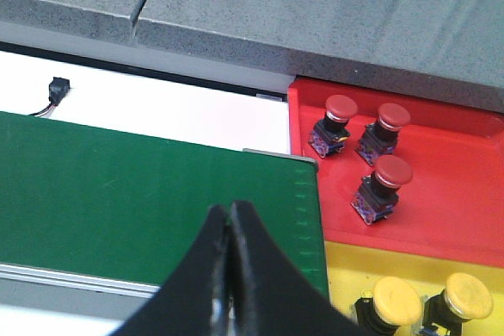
Q1. Are the gripper fingertips closer than 21 inches to the red button at column 394, row 171? Reply YES or NO.
A1. YES

Q2. I need to line up with the yellow tray at column 355, row 268. How far sideways?
A2. Right 4.9 inches

Q3. How far is the fingertip position from the yellow button at column 397, row 305?
A3. 10.6 inches

Q4. 4 inches forward along the gripper axis — would that still leave it short of the yellow tray at column 355, row 268? Reply YES or NO.
A4. YES

